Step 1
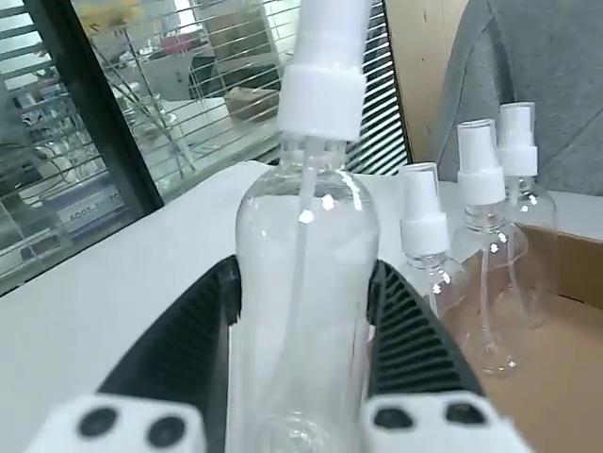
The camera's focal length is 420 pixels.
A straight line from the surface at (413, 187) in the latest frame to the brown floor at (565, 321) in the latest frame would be 17.3 cm long.
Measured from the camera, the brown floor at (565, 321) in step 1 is 29.2 cm away.
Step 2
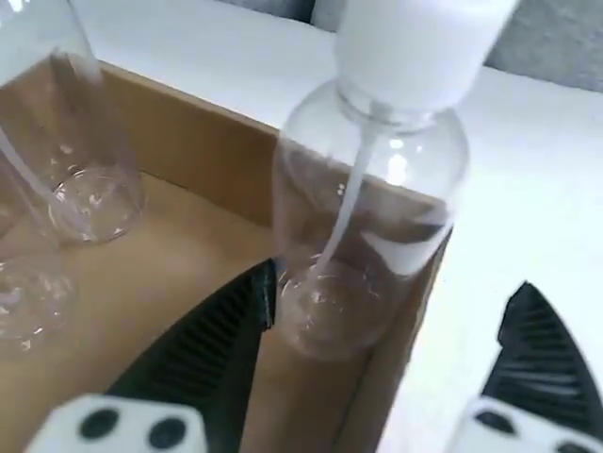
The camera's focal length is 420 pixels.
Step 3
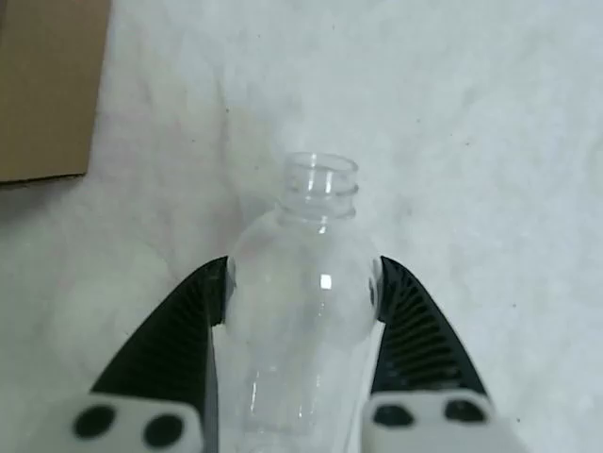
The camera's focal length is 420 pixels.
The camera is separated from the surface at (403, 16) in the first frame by 107.7 cm.
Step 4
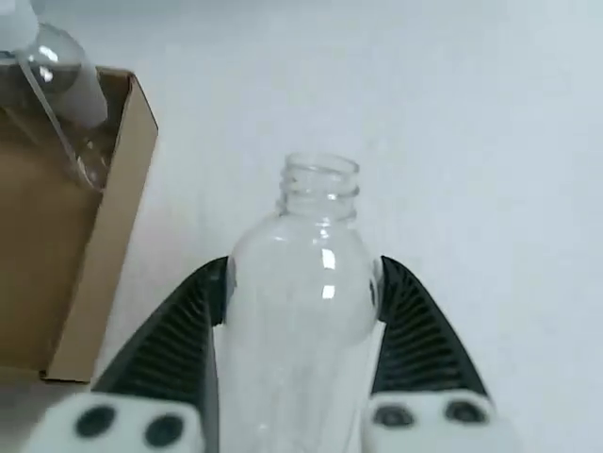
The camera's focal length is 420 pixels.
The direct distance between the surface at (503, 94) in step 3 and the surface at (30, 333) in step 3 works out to 20.5 cm.
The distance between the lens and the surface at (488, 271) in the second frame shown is 21.4 cm.
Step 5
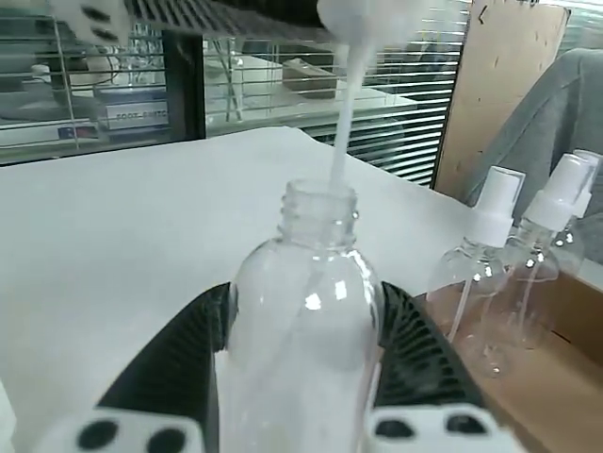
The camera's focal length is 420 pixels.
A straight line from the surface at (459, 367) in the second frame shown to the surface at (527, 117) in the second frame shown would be 19.0 cm long.
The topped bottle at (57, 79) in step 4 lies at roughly 18.8 cm from the camera.
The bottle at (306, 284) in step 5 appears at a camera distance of 11.4 cm.
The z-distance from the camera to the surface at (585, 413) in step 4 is 23.7 cm.
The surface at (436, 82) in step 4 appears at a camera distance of 33.6 cm.
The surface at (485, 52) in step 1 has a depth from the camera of 43.2 cm.
